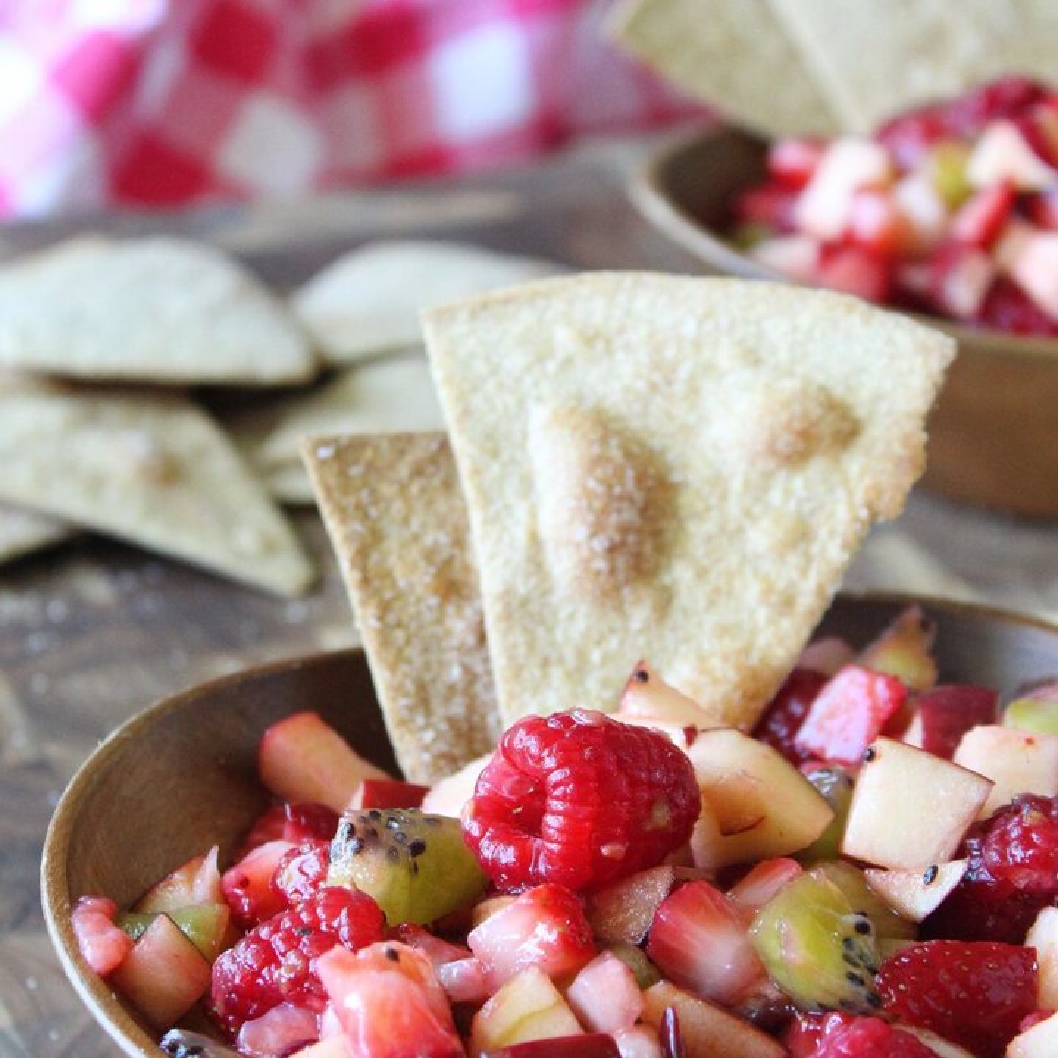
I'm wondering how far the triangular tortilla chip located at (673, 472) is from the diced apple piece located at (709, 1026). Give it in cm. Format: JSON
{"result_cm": 8.7}
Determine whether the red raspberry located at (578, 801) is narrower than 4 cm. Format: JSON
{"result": true}
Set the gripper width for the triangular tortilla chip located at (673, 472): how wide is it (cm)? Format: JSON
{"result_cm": 5.2}
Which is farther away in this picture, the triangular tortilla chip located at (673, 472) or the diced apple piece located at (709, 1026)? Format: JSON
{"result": "triangular tortilla chip"}
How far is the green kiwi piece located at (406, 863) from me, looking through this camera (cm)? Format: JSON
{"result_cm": 22.5}
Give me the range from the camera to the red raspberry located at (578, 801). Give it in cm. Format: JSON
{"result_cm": 22.1}
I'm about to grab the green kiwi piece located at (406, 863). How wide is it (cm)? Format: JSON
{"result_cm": 1.5}
